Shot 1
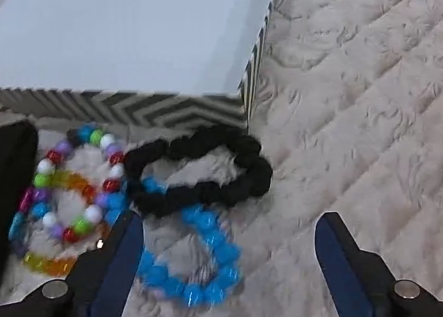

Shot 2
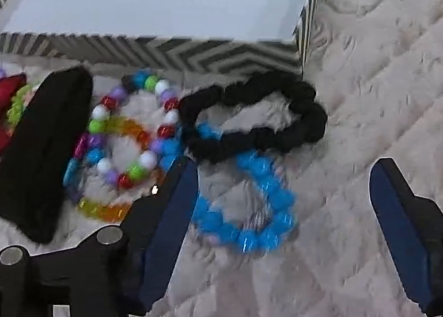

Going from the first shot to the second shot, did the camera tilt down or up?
Down.

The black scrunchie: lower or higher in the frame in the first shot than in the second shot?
Lower.

